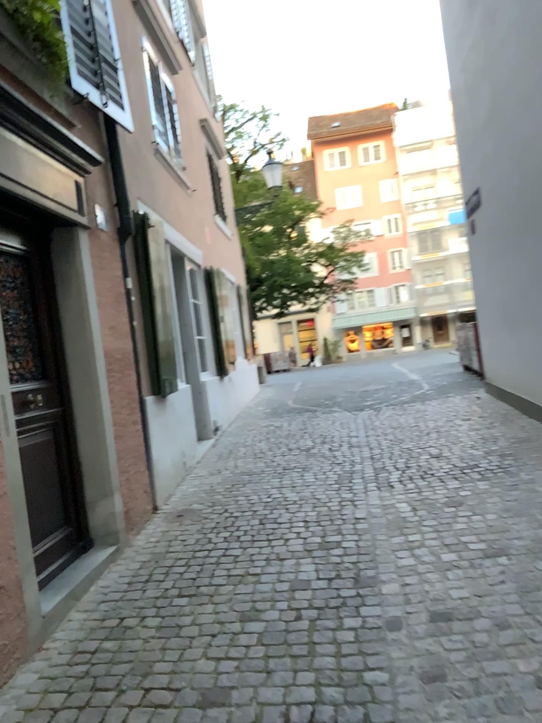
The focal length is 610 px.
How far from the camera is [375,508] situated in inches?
159

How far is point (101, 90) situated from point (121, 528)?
10.1 feet

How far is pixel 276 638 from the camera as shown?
8.41 feet

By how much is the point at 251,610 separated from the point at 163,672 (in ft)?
1.78

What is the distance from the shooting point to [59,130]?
11.1 ft

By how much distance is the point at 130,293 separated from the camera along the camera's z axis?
459 cm

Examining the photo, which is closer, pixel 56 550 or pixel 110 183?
pixel 56 550

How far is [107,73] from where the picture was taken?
4570 millimetres

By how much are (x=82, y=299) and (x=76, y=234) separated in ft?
1.34

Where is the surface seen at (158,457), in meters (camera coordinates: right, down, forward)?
(-0.89, 0.83, 4.87)

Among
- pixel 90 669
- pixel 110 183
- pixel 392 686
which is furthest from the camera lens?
pixel 110 183

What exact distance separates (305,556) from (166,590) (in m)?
0.77

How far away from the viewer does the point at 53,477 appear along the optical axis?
11.4 feet

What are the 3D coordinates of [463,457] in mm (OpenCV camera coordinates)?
(1539, 827, 4848)

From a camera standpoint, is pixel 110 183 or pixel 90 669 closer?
pixel 90 669

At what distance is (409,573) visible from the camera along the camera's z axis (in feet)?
9.93

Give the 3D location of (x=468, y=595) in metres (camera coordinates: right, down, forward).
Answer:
(0.88, 1.08, 2.71)

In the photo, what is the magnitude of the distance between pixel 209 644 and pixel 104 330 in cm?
219

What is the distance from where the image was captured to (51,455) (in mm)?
3475

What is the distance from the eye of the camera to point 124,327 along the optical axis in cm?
439

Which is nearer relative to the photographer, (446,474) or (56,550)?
(56,550)

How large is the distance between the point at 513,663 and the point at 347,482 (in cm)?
254

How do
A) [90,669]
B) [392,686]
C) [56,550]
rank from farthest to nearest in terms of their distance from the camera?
1. [56,550]
2. [90,669]
3. [392,686]
